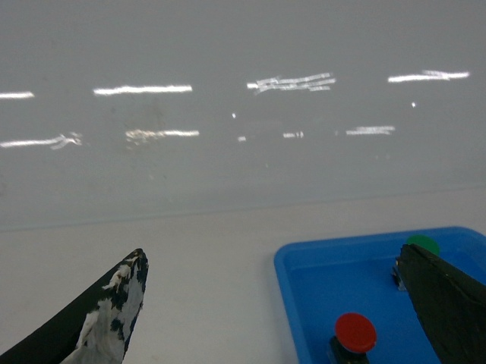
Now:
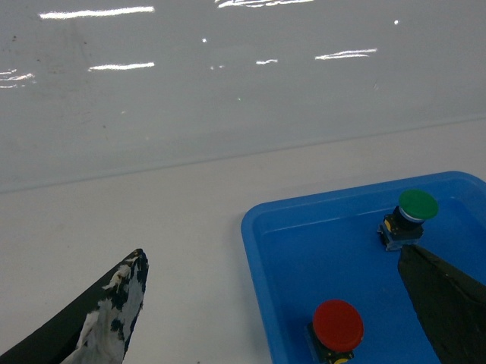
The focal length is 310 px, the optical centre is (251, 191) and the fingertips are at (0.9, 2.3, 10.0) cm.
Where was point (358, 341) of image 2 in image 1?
[372, 344]
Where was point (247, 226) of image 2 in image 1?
[279, 260]
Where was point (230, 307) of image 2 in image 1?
[263, 327]
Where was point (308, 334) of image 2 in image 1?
[330, 350]
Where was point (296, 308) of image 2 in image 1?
[320, 330]
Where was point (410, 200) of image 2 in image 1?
[416, 242]
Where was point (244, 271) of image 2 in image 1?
[276, 297]
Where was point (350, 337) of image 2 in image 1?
[365, 340]
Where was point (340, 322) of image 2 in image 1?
[357, 329]
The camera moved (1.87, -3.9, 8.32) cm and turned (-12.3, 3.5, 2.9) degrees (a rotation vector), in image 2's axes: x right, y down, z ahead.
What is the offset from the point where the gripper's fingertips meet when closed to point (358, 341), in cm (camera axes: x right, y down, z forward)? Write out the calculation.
In image 1: (372, 344)
Lens distortion: small
With the camera's turn undone = (372, 344) rotated by (12.3, -3.5, -2.9) degrees = (348, 261)
Shift in y = 261 − 341 = -80 px
Pixels from centre = 261 − 191 = 70 px
Depth = (focal length × move down − pixels from centre × move ahead) ÷ shift = (310 × (-3.9) − 70 × 8.32) ÷ (-80) = (-1209 − 582.4) ÷ (-80) = -1791.4 ÷ (-80) = 22.4 cm
Right of the camera = (x − centre x) × depth ÷ focal length = (358 − 251) × 22.4 ÷ 310 = 7.7 cm
Down from the camera = (y − centre y) × depth ÷ focal length = (341 − 191) × 22.4 ÷ 310 = 10.8 cm
From the fingertips = (right, down, depth) − fingertips = (7.7, 10.8, 22.4) − (0.9, 2.3, 10.0) = (6.8, 8.5, 12.4) cm
Between the fingers? no
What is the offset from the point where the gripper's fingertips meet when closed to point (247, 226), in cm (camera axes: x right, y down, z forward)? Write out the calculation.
In image 1: (279, 260)
Lens distortion: small
With the camera's turn undone = (279, 260) rotated by (12.3, -3.5, -2.9) degrees = (261, 191)
Shift in y = 191 − 226 = -35 px
Pixels from centre = 191 − 191 = 0 px
Depth = (focal length × move down − pixels from centre × move ahead) ÷ shift = (310 × (-3.9) − 0 × 8.32) ÷ (-35) = (-1209 − 0) ÷ (-35) = -1209 ÷ (-35) = 34.5 cm
Right of the camera = (x − centre x) × depth ÷ focal length = (247 − 251) × 34.5 ÷ 310 = -0.4 cm
Down from the camera = (y − centre y) × depth ÷ focal length = (226 − 191) × 34.5 ÷ 310 = 3.9 cm
From the fingertips = (right, down, depth) − fingertips = (-0.4, 3.9, 34.5) − (0.9, 2.3, 10.0) = (-1.3, 1.6, 24.5) cm
Between the fingers? no
